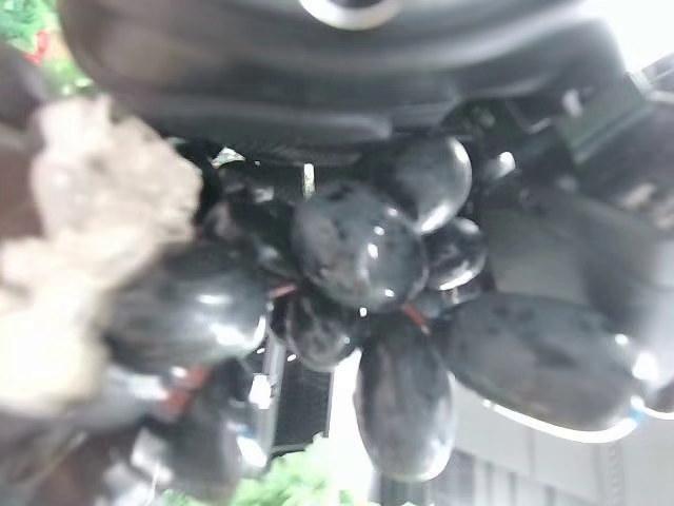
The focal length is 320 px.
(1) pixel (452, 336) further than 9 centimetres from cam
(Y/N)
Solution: N.
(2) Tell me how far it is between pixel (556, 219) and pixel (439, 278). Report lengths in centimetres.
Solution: ~2.7 centimetres.
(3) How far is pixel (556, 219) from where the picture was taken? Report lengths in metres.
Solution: ~0.063 metres.
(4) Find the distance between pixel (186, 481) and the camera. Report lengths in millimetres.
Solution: ~63 millimetres.
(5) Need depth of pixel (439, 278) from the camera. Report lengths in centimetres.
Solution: ~7.9 centimetres.
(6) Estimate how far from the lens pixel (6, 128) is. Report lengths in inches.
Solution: ~2.7 inches.
